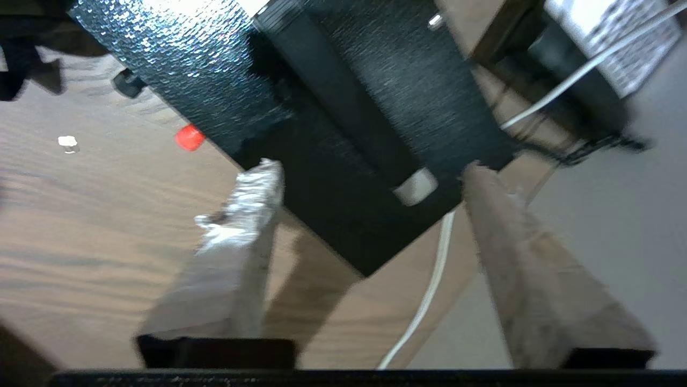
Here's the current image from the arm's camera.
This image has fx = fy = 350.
What depth would a depth sensor at the camera report for the spot at x=630, y=122? Round it. Reply in plain English. In this image, the depth of the spot at x=630, y=122 is roughly 17 inches.
What's the difference between how far the spot at x=149, y=200 is and how far the spot at x=382, y=54 is from the camera? Round it. Reply in plain English. The additional distance from the camera to the spot at x=149, y=200, beyond the spot at x=382, y=54, is 6 inches.
Pick the farther one: the spot at x=46, y=215 or the spot at x=176, y=41. Reply in plain English. Of the pair the spot at x=46, y=215 and the spot at x=176, y=41, the one farther out is the spot at x=46, y=215.
Please give distance of the spot at x=382, y=54 from the spot at x=239, y=64. Round it. Reply in plain English. The direct distance between the spot at x=382, y=54 and the spot at x=239, y=64 works out to 4 inches.
Which is farther out, the spot at x=364, y=126 or the spot at x=239, y=64? Reply in plain English. Depth comparison of the spot at x=364, y=126 and the spot at x=239, y=64: the farther is the spot at x=364, y=126.
